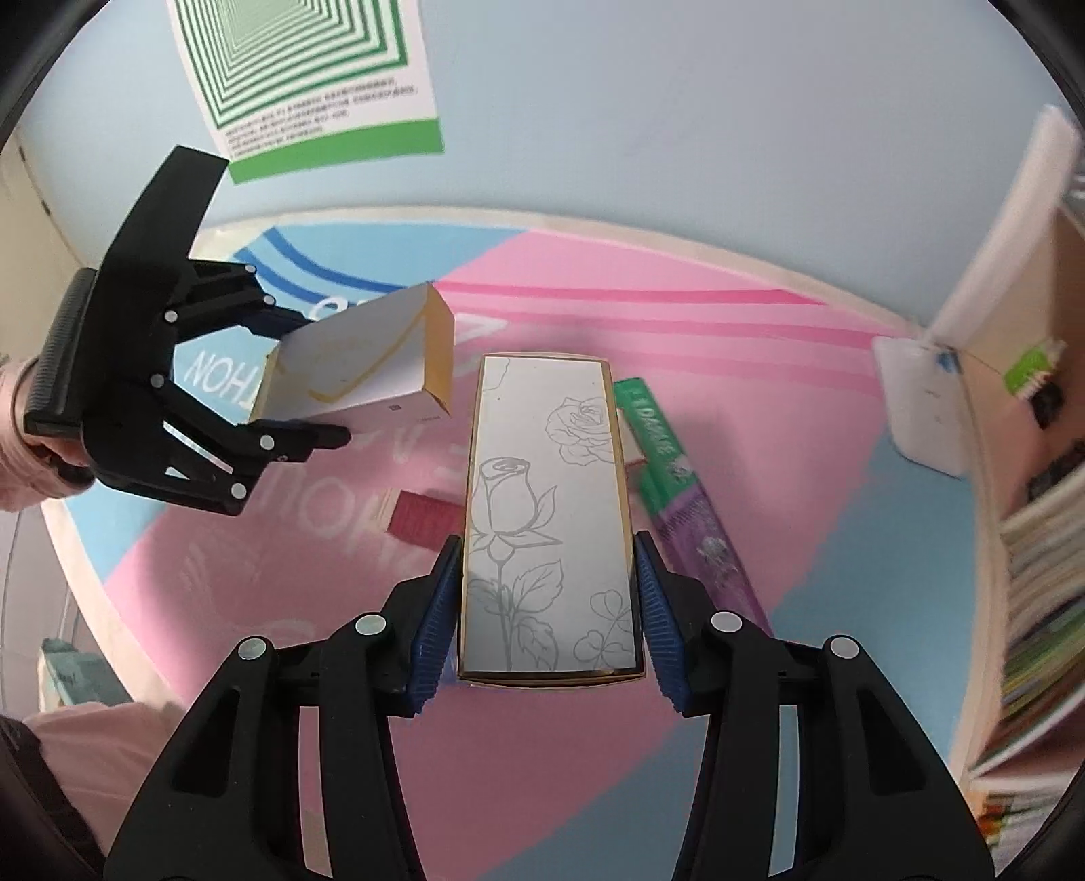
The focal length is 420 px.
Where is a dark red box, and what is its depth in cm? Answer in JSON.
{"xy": [424, 519], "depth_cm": 23.8}
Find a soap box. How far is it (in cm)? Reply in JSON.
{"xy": [367, 360], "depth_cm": 17.7}
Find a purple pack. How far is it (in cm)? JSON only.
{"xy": [706, 549], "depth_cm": 24.1}
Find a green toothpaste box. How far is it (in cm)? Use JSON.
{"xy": [655, 441], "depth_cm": 28.5}
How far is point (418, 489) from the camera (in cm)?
27.9
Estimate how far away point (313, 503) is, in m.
0.28
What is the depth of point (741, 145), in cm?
29.6
